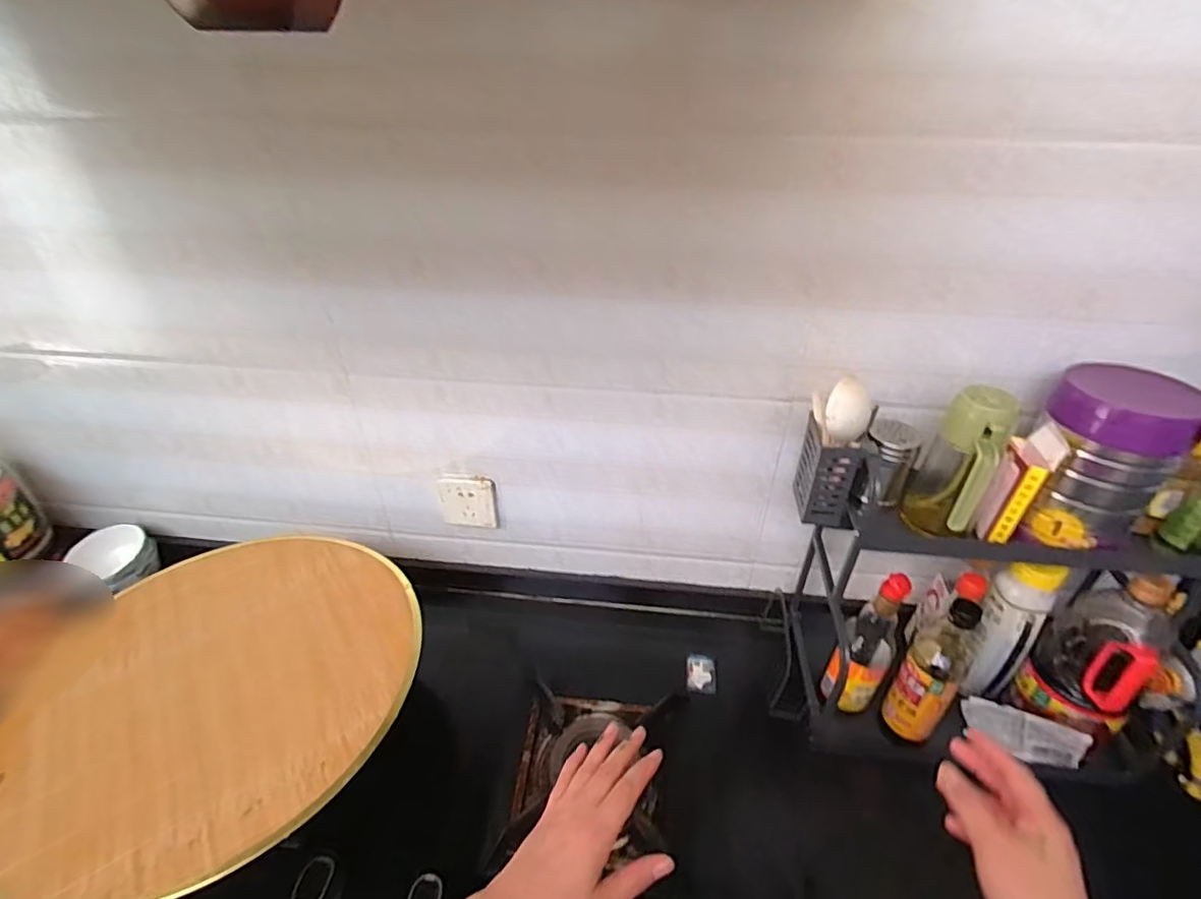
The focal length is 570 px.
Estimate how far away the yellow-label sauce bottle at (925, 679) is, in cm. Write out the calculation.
Edge pixels: (970, 599), (901, 740)
Physical size ≈ 19.9 cm
Size in the image = √((970 − 901)² + (740 − 599)²) = 157 px
Depth = focal length × physical size ÷ size in the image = 570 × 19.9 ÷ 157 = 72.2 cm
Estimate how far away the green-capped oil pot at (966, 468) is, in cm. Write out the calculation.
Edge pixels: (995, 387), (925, 534)
Physical size ≈ 18.2 cm
Size in the image = √((995 − 925)² + (534 − 387)²) = 163 px
Depth = focal length × physical size ÷ size in the image = 570 × 18.2 ÷ 163 = 63.6 cm
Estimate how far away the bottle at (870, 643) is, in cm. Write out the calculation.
Edge pixels: (906, 575), (837, 707)
Physical size ≈ 19.7 cm
Size in the image = √((906 − 837)² + (707 − 575)²) = 149 px
Depth = focal length × physical size ÷ size in the image = 570 × 19.7 ÷ 149 = 75.4 cm
